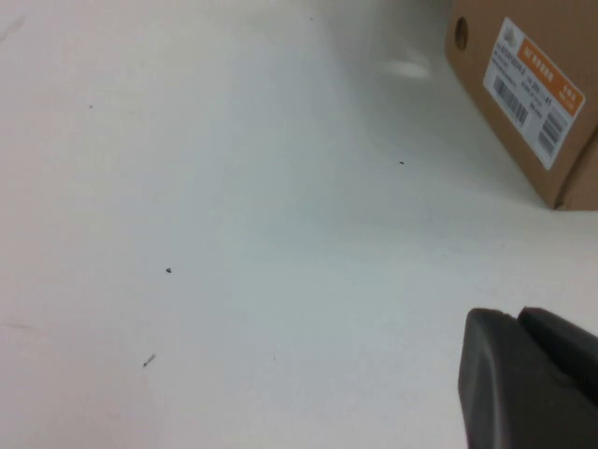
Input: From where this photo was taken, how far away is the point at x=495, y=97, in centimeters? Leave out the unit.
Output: 40.7
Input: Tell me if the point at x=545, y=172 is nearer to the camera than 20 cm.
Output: No
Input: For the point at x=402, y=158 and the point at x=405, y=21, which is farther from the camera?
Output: point at x=405, y=21
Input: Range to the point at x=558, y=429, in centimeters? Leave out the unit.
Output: 6.9
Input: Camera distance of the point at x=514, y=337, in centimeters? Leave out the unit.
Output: 9.7
